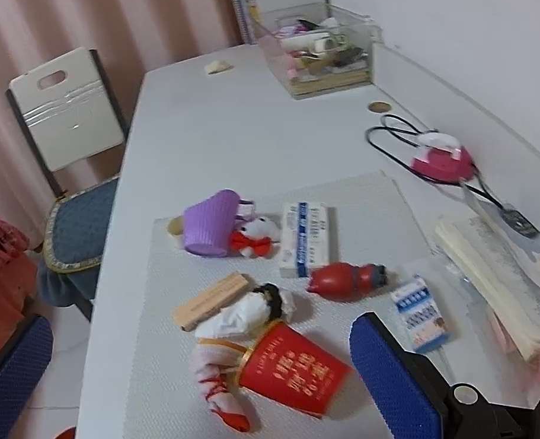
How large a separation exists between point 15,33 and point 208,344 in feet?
4.61

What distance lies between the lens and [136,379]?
0.34 metres

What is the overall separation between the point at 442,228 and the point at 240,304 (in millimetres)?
251

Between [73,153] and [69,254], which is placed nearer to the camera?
[69,254]

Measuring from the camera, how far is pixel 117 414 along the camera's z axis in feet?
1.03

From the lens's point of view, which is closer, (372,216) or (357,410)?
(357,410)

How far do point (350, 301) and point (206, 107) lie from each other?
2.014ft

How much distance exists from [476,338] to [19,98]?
137.3 centimetres

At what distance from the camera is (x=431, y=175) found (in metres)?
0.50

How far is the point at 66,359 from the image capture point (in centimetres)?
115.6

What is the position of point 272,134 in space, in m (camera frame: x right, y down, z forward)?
(0.008, -0.158, 0.678)

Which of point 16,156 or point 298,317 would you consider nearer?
point 298,317

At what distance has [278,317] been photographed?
0.36m

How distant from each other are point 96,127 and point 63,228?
1.244 feet

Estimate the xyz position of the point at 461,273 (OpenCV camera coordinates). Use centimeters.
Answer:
(22.1, 6.0, 37.4)

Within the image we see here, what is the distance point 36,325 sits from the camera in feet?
0.30

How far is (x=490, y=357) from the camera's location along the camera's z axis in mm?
294

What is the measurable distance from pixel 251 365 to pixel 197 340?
0.260 ft

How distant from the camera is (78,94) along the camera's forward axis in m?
1.08

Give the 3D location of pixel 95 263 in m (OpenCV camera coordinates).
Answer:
(-0.508, 0.133, 0.981)

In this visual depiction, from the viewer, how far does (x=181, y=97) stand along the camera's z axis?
91.4 cm

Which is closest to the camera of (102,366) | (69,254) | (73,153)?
(102,366)

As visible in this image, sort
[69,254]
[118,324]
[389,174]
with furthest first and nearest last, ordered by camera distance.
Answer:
[69,254]
[389,174]
[118,324]
